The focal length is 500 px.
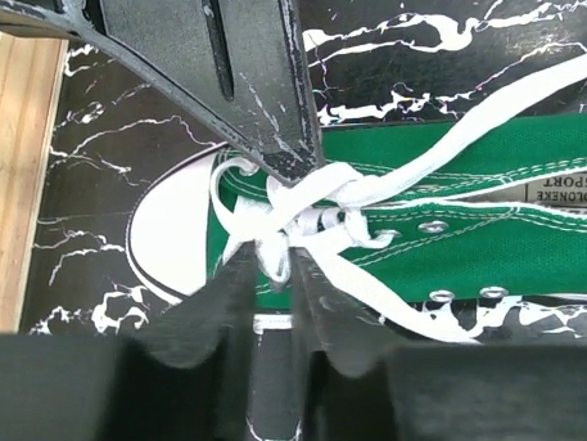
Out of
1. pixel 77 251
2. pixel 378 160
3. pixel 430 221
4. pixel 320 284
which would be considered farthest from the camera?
pixel 77 251

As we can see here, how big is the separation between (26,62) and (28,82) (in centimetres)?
1.4

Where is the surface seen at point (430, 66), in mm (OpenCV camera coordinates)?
(66, -74, 238)

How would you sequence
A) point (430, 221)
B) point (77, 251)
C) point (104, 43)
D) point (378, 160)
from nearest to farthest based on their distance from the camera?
point (104, 43) → point (430, 221) → point (378, 160) → point (77, 251)

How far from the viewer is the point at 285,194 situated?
18.2cm

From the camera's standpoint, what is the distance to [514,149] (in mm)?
171

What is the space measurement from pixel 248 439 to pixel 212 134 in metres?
0.161

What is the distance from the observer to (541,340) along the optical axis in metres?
0.199

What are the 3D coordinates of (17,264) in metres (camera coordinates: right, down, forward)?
(-0.182, 0.029, 0.325)

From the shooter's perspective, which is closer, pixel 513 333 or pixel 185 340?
pixel 185 340

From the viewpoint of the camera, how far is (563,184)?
0.620 ft

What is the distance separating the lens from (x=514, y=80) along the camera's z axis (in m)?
0.220

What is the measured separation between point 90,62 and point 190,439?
13.36 inches

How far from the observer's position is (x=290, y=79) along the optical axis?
0.143m

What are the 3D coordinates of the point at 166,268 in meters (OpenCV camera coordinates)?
(-0.059, 0.022, 0.232)

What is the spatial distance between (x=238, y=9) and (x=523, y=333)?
0.162 m

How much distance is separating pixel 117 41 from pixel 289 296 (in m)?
0.114

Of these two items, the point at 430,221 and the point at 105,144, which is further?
the point at 105,144

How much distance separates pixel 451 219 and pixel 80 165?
0.258 m

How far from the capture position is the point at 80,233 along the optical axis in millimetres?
316

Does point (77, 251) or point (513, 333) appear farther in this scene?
point (77, 251)

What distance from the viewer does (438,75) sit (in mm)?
235

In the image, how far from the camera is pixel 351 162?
203 millimetres
